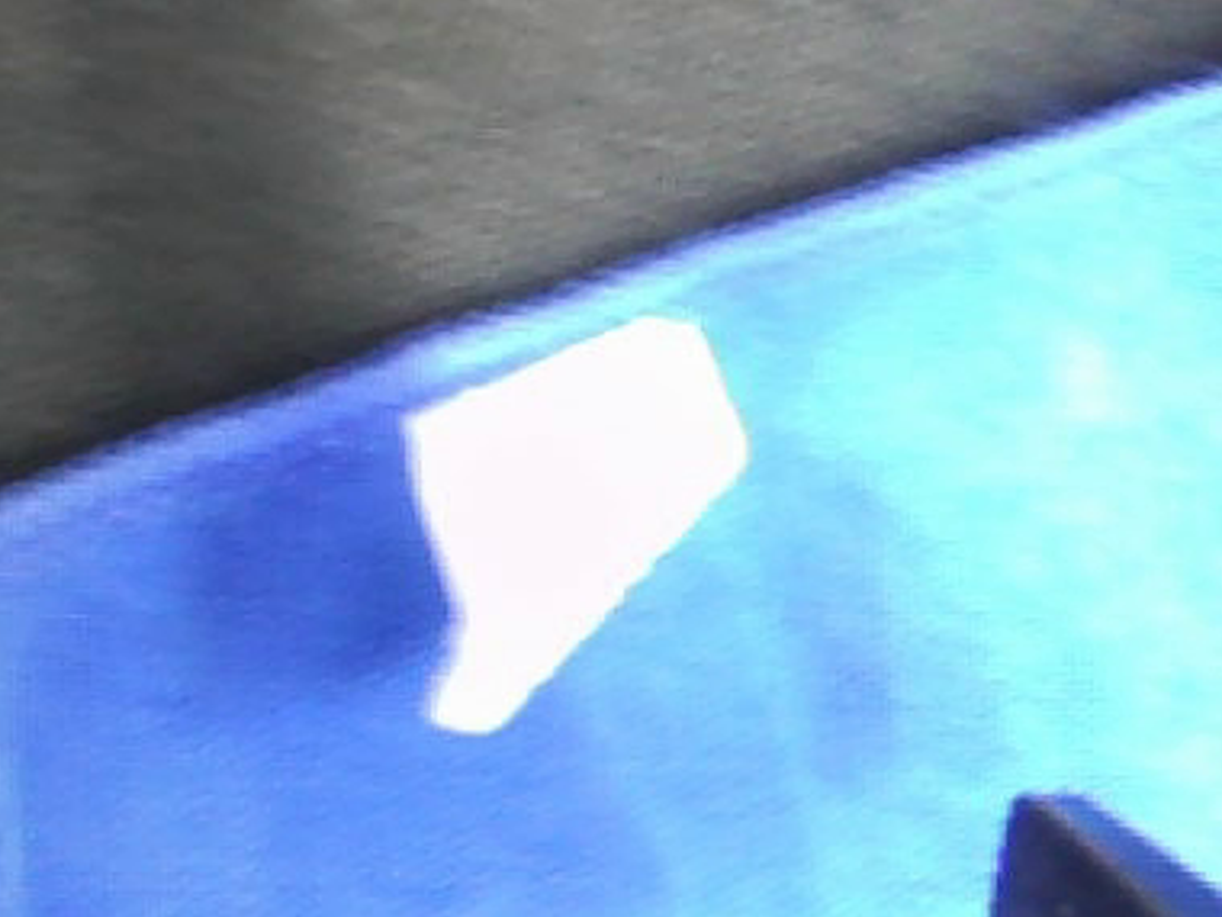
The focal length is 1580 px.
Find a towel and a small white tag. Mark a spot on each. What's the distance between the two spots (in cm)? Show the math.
Towel: at (1082, 435), depth: about 15.1 cm
Small white tag: at (567, 516), depth: about 13.5 cm
Offset across the image: about 5.0 cm
Depth offset = 15.1 - 13.5 = 1.6 cm
Straight-line distance = sqrt(offset across the image^2 + depth offset^2) = sqrt(5.0^2 + 1.6^2) = 5.2 cm
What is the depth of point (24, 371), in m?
0.123
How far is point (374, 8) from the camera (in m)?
0.130
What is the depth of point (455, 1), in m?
0.131
